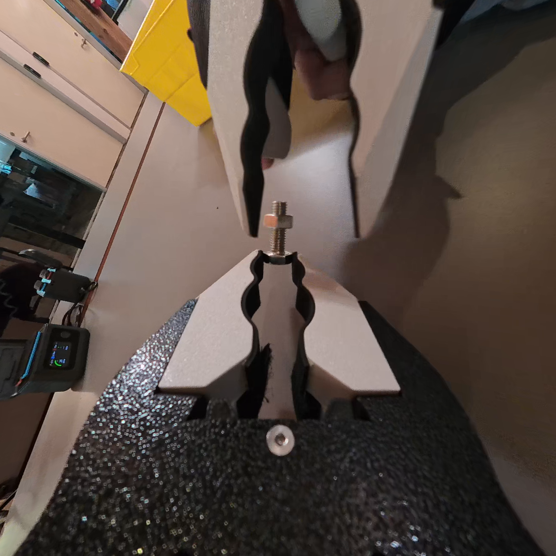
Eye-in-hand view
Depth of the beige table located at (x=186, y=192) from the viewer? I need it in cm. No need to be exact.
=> 31 cm.
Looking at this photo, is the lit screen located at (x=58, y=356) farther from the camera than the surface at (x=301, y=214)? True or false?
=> True.
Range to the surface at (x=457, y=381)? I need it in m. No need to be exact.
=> 0.10 m.
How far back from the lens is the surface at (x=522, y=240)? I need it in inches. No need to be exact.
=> 4 in.
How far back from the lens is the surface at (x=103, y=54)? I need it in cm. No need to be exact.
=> 364 cm.
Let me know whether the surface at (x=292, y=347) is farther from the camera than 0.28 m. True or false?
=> False.
